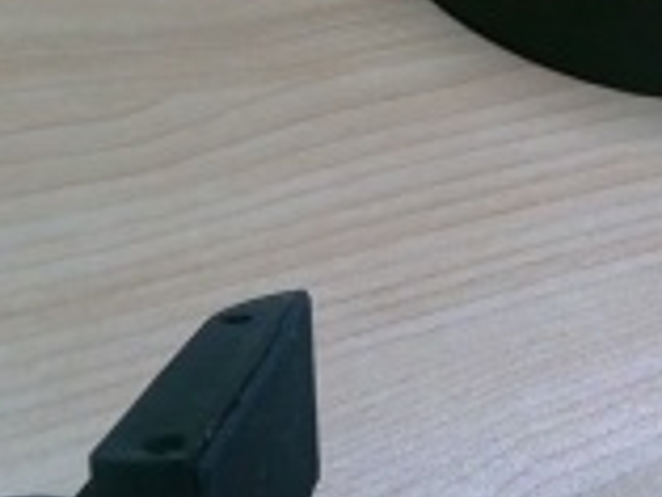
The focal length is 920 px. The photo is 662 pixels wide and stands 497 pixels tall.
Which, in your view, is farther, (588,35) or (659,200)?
(588,35)

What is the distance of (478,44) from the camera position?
0.779 feet

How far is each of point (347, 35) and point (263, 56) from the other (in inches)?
0.92

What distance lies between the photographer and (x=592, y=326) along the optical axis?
174 millimetres

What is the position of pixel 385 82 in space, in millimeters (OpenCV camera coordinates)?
(14, -40, 223)

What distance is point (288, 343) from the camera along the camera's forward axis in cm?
9.2

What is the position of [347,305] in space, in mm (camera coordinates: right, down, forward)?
(4, 11, 175)

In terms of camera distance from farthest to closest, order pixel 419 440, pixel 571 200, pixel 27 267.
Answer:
pixel 571 200, pixel 27 267, pixel 419 440

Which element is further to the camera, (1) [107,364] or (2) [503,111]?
(2) [503,111]

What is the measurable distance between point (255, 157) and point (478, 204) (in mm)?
49

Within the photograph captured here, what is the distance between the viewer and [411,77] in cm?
22.5

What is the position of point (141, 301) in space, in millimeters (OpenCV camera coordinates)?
(-33, 10, 173)

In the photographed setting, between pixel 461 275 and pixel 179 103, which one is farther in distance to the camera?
pixel 179 103

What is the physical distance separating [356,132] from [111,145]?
0.169 ft

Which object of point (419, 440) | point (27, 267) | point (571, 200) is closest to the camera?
point (419, 440)

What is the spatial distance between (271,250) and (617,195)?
0.259 feet

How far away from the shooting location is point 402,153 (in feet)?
0.676

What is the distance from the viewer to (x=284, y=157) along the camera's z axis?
0.203 meters

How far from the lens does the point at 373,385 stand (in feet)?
0.533

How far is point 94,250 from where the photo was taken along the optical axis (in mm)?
181

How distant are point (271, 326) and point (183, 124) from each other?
0.402 ft

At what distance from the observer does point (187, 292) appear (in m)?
0.175

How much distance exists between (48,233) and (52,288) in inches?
0.55
